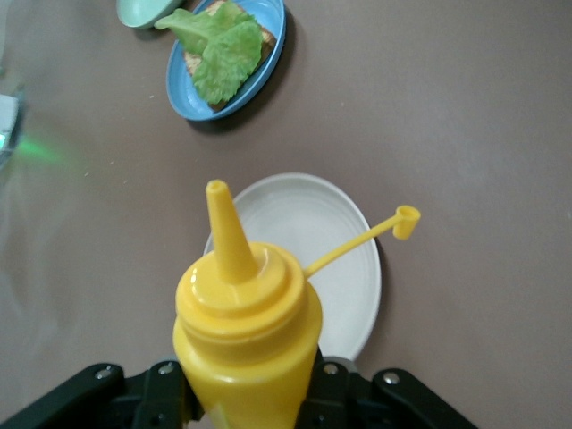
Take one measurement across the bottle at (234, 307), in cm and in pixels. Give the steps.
Actual span ≈ 4.3 cm
Endpoints: (176, 296), (321, 325)
Span in pixels = √((321 - 176)² + (325 - 296)²) = 148 px
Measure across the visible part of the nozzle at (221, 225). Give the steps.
Actual span ≈ 2.8 cm
Endpoints: (207, 186), (242, 282)
Span in pixels = √((242 - 207)² + (282 - 186)²) = 102 px
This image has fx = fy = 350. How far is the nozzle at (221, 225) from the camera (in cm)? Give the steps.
Depth = focal length · actual span / span in pixels = 350 · 2.8 / 102 = 9.6 cm
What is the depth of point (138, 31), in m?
0.626
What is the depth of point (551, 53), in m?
0.262
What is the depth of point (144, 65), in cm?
58.5
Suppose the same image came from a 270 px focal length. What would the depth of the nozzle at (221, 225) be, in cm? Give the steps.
Depth = focal length · actual span / span in pixels = 270 · 2.8 / 102 = 7.4 cm
